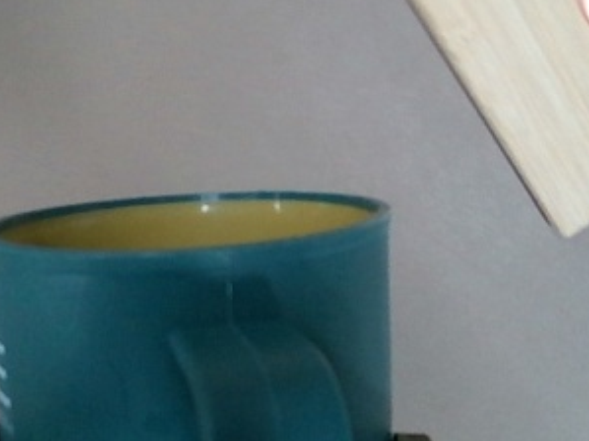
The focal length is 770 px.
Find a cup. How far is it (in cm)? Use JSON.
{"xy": [190, 345], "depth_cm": 11.1}
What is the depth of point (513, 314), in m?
0.483
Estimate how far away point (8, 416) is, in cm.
12.8
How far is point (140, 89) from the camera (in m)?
0.412
